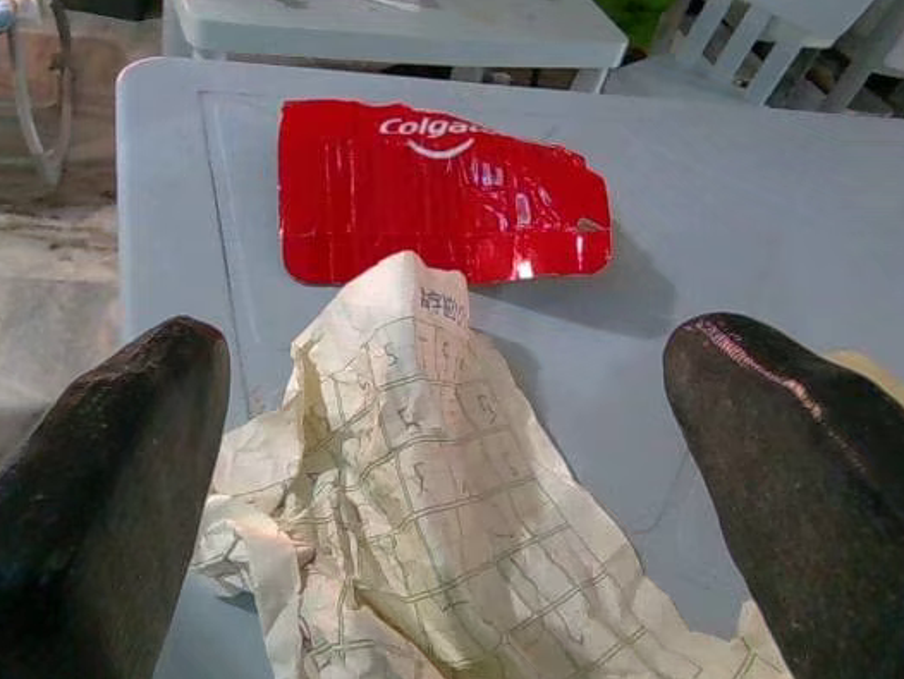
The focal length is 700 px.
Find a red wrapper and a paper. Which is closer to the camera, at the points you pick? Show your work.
Red wrapper: pixel (378, 181), depth ≈ 23.3 cm
Paper: pixel (425, 556), depth ≈ 15.1 cm
Compare the depths: 15.1 < 23.3
Closer: paper
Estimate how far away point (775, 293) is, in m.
0.285
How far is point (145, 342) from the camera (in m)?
0.087
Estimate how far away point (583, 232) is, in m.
0.227
